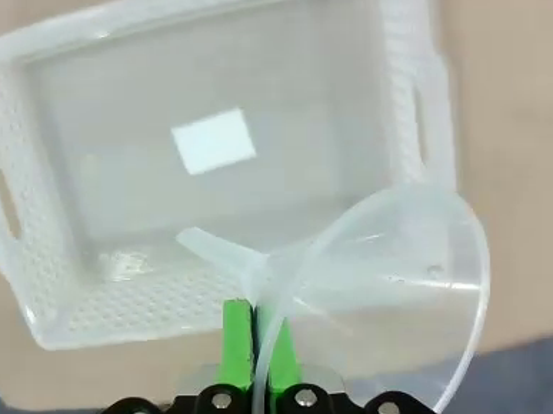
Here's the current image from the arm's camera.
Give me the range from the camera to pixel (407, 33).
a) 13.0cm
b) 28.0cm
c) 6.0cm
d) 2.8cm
b) 28.0cm
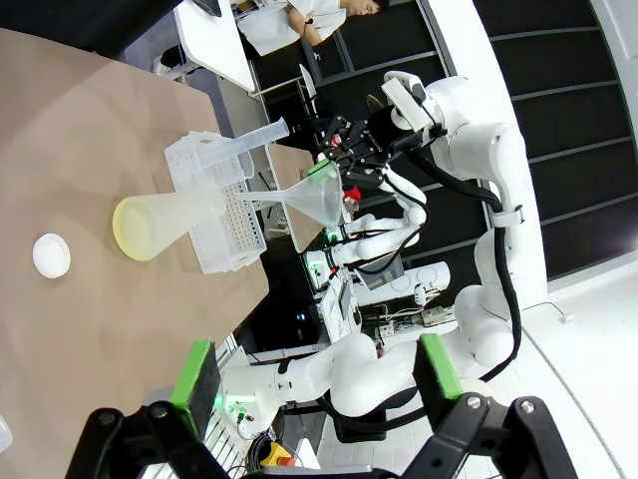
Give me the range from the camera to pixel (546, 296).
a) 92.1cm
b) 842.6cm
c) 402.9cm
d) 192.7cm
c) 402.9cm
